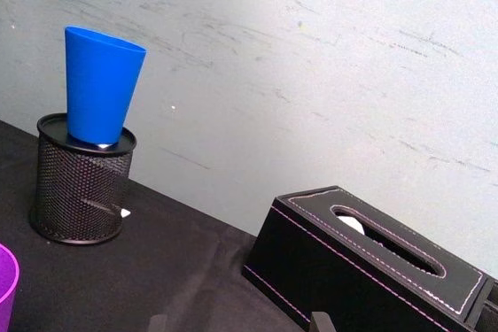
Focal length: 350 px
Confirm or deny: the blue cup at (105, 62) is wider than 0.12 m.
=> Nope
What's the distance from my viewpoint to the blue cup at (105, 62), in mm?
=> Roughly 255 mm.
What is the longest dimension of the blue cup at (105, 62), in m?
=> 0.093 m end to end.
